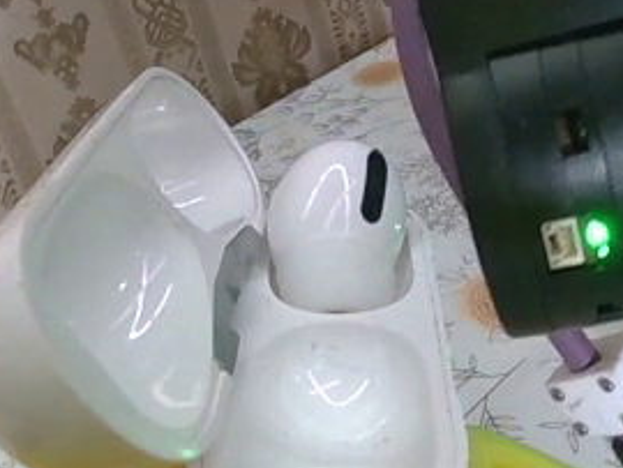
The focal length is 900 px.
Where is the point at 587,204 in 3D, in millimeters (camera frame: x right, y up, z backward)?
(33, 4, -108)

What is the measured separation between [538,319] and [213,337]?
60mm

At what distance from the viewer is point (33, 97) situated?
0.525m

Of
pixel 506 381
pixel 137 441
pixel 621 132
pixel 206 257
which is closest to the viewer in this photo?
pixel 137 441

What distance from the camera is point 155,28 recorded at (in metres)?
0.561

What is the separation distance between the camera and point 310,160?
0.097 m

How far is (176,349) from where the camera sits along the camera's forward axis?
0.223 ft

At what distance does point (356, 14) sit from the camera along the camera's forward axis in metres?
0.658

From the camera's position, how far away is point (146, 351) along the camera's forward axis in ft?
0.214

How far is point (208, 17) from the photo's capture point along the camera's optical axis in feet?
1.907

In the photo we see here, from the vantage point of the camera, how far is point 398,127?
21.14 inches

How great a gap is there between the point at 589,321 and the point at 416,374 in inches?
2.18

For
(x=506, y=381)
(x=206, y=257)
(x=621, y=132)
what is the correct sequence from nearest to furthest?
(x=206, y=257) < (x=621, y=132) < (x=506, y=381)

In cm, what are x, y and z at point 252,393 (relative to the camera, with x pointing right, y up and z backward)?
(-0.4, -1.2, -6.8)

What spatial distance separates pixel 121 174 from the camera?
0.081m

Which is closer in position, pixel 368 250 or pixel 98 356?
pixel 98 356

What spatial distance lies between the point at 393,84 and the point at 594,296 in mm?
488

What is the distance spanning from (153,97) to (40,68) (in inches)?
17.99

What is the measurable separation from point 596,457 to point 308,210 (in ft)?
0.796

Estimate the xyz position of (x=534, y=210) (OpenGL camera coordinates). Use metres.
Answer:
(0.027, 0.003, -0.110)

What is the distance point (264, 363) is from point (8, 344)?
20mm

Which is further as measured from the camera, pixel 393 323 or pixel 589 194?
pixel 589 194

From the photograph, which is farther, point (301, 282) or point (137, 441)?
point (301, 282)
